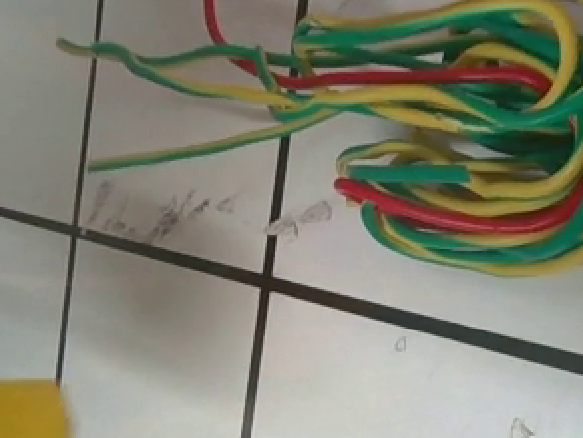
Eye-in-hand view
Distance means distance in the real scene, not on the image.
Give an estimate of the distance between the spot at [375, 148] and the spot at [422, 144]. 14 millimeters
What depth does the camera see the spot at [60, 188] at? 295 millimeters
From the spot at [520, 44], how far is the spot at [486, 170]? 24 millimeters
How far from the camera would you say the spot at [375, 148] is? 185 millimeters
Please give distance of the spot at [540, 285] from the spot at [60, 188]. 193 millimeters
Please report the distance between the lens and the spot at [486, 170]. 145 millimeters
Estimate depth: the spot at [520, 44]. 136 millimeters
